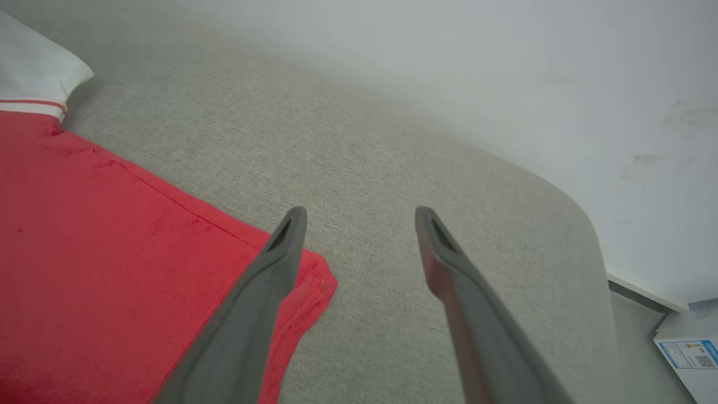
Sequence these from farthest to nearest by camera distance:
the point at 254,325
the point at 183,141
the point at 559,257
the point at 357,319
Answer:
1. the point at 559,257
2. the point at 183,141
3. the point at 357,319
4. the point at 254,325

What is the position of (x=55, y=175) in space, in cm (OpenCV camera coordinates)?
(-24.1, -1.8, 20.9)

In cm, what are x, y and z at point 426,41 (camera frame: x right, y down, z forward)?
(10.9, -24.9, 43.5)

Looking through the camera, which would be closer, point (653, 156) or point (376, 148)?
point (376, 148)

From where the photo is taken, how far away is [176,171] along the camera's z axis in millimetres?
239

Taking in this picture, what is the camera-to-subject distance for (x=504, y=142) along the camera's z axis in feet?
1.703

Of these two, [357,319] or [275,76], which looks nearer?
[357,319]

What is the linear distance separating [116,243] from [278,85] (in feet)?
0.775

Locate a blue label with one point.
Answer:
[690,353]

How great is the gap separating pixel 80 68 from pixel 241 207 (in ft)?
0.707

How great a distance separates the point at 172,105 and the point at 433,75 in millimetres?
390

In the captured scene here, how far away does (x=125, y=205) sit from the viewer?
0.696 ft

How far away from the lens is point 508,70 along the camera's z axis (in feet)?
1.395

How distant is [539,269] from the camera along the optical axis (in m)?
0.293

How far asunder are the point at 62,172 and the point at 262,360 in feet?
0.866

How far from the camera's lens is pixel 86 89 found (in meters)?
0.261

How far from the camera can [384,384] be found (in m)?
0.201

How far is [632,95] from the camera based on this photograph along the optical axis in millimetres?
387

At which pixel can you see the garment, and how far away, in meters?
[113,241], 0.198 meters

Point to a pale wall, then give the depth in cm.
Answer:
(504, 67), 42.3 cm
